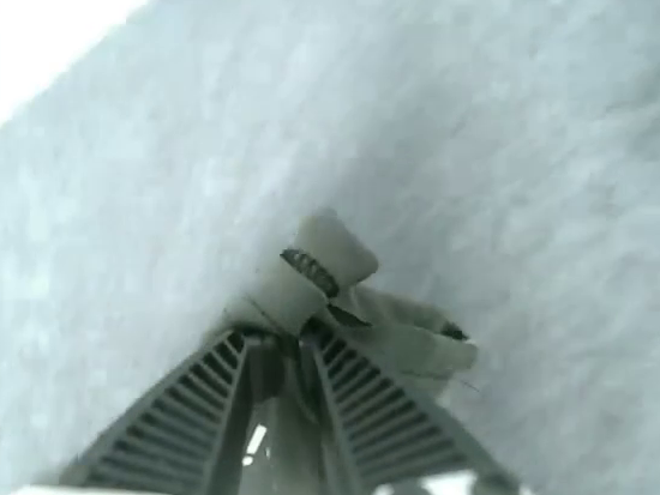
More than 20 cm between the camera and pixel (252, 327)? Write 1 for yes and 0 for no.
0
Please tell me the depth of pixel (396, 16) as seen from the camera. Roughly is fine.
Approx. 25 cm.
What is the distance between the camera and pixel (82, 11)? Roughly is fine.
Approx. 26 cm.
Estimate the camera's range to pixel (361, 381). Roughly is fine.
Approx. 11 cm.
